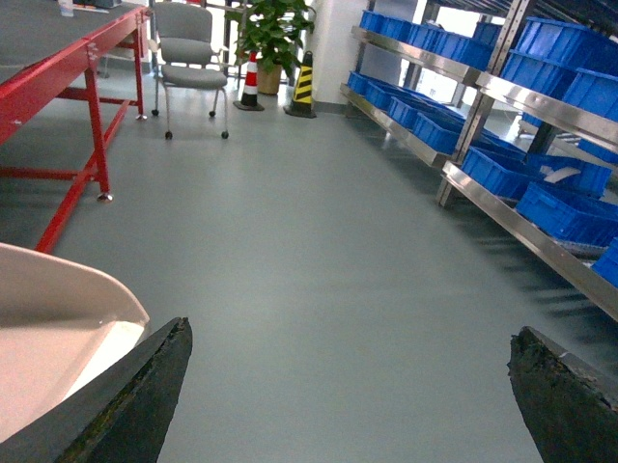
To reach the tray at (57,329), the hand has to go left.
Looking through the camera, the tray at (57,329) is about 9.2 inches away.
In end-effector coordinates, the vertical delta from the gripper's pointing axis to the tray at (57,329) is 3.7 inches down.
